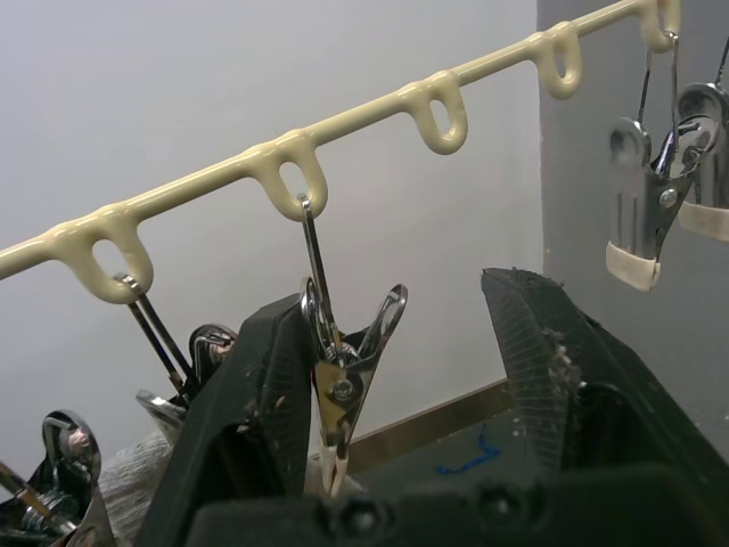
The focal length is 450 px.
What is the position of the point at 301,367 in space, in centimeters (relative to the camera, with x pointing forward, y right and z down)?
(8.9, -1.3, 1.9)

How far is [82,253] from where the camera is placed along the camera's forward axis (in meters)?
0.12

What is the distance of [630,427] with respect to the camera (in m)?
0.06

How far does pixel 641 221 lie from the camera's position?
0.18 meters

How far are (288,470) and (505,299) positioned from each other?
0.05 metres

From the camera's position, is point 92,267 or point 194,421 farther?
point 92,267

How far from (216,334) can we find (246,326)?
52 mm

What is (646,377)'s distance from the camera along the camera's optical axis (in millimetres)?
66

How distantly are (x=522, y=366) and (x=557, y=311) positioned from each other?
0.01 metres

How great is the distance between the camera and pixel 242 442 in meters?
0.07

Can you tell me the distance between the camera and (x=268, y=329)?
82 mm

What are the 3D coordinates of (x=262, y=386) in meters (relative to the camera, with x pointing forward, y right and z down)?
(0.069, -0.016, 0.018)

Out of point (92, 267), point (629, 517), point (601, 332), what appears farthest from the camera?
point (92, 267)

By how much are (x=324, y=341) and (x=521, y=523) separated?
0.06 metres

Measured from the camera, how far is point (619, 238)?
0.19 metres

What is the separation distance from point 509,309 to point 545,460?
1.12 inches

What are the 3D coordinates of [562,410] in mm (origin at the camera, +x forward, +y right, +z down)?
(67, 29, 21)

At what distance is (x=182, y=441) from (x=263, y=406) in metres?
0.01

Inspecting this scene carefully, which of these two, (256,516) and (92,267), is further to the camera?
(92,267)

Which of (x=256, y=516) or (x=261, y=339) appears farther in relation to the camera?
(x=261, y=339)

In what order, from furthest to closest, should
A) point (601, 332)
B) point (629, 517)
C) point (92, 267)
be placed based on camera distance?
1. point (92, 267)
2. point (601, 332)
3. point (629, 517)

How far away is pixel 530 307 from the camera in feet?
0.26

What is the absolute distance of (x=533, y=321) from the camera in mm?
76
